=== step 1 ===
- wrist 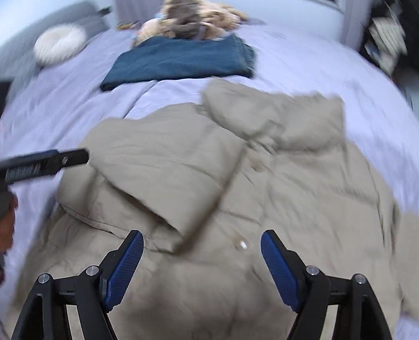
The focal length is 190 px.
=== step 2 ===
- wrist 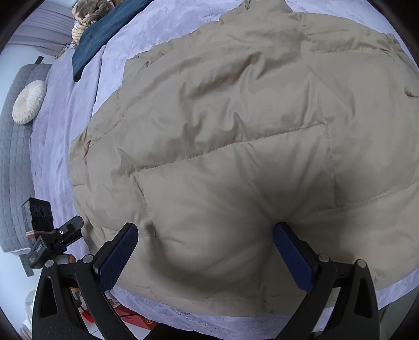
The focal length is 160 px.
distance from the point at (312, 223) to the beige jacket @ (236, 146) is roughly 71 mm
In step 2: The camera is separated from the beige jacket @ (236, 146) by 90 mm.
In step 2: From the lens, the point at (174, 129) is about 99 mm away.
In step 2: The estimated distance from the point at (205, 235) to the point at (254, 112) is 80 mm.
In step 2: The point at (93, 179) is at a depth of 156 mm.
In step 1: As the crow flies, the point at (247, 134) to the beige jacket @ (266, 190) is 79 mm.
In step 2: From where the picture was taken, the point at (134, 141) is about 114 mm away.
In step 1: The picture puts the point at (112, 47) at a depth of 651 mm.
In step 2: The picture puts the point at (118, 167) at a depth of 125 mm.
